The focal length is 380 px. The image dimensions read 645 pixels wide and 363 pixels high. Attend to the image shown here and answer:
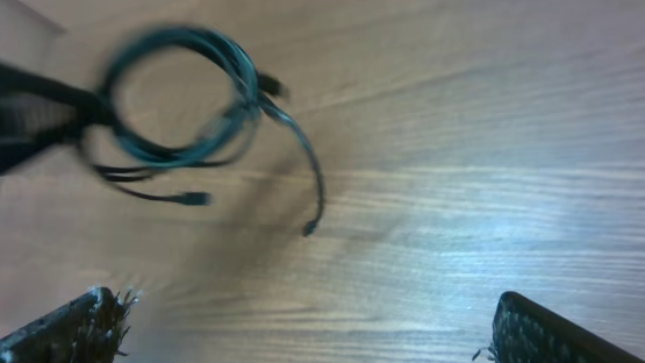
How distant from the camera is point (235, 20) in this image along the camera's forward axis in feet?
2.090

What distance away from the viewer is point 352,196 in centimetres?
45.2

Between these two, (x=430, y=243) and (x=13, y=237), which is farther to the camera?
(x=13, y=237)

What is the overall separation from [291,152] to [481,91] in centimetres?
24.5

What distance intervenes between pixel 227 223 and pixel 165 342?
18.1 centimetres

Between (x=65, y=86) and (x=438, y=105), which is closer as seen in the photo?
(x=65, y=86)

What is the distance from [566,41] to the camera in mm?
397

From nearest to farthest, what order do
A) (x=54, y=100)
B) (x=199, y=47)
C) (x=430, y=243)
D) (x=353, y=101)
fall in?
(x=54, y=100) < (x=199, y=47) < (x=430, y=243) < (x=353, y=101)

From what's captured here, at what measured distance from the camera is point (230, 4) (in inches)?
25.82

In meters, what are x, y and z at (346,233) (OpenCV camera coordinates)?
(0.028, 0.060, 0.443)

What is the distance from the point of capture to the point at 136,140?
0.273 metres

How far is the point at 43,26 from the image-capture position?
89.9 cm

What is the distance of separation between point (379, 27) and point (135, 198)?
0.470 meters

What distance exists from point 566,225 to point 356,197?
0.211 meters

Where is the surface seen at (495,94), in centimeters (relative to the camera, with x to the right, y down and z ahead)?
(18.9, -9.5, 41.3)

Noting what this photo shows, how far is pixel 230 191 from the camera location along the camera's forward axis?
1.754ft

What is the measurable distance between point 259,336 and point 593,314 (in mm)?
339

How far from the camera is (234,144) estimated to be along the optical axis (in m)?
0.557

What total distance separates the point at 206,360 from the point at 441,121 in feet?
1.347

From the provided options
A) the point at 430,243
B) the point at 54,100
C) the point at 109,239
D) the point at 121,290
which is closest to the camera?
the point at 54,100

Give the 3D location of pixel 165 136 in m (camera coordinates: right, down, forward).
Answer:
(-0.266, -0.076, 0.629)

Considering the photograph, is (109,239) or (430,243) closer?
(430,243)

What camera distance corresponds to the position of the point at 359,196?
449 mm
